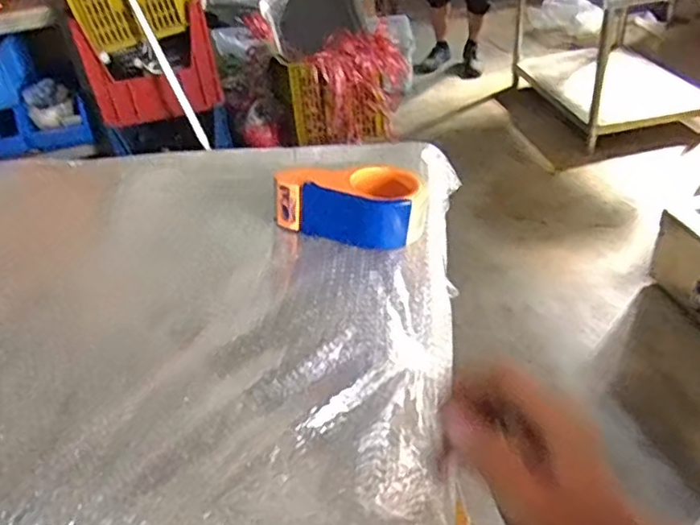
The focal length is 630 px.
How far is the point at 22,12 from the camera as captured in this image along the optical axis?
187.6cm

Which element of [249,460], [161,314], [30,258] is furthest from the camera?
[30,258]

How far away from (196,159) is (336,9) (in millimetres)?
1478

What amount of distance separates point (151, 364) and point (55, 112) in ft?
5.76

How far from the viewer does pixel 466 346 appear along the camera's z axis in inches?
75.51

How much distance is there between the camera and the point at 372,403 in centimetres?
45.4

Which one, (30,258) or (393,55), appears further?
(393,55)

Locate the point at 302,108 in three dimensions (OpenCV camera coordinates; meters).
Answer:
(-0.156, -0.511, 2.090)

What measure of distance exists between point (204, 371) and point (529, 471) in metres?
0.24

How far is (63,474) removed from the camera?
0.35m

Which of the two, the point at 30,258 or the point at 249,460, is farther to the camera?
the point at 30,258

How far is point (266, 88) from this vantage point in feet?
7.16

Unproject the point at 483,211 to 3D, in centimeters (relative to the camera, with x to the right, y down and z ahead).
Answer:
(54.6, -20.8, 257.0)

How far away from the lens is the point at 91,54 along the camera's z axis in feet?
5.84

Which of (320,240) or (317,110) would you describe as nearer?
(320,240)

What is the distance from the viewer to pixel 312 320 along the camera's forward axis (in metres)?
0.54

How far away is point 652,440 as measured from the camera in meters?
1.63

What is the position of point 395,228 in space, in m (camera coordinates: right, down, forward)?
(0.049, -0.037, 0.682)

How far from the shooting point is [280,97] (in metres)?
2.14

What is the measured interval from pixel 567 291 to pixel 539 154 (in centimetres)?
87.8

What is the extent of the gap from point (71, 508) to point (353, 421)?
17.9 centimetres

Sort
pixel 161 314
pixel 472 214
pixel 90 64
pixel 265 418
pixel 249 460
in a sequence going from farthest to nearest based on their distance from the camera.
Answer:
pixel 472 214 > pixel 90 64 > pixel 161 314 > pixel 265 418 > pixel 249 460

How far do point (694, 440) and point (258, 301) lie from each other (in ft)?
4.94
